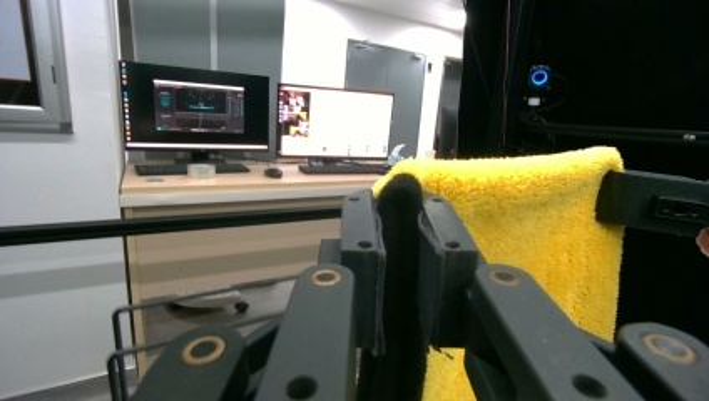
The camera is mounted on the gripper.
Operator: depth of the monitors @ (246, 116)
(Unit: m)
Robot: Close to 1.693 metres.
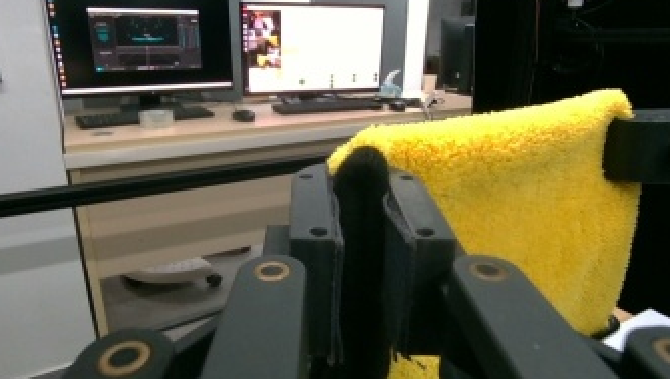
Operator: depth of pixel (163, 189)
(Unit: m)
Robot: Close to 0.949 metres.
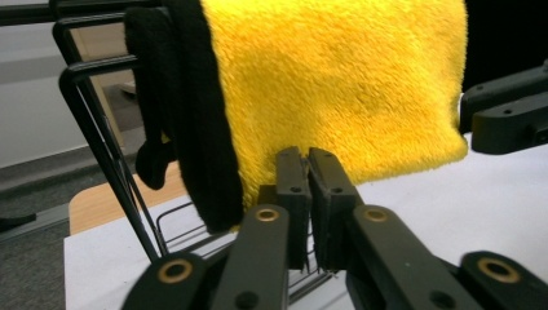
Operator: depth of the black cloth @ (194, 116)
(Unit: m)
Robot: Close to 0.107 metres.
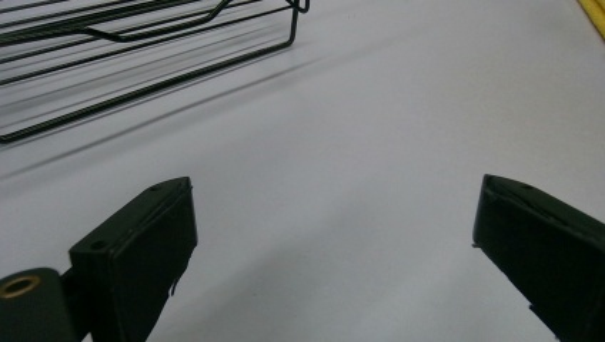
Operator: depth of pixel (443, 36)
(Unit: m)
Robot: Close to 0.283 metres.
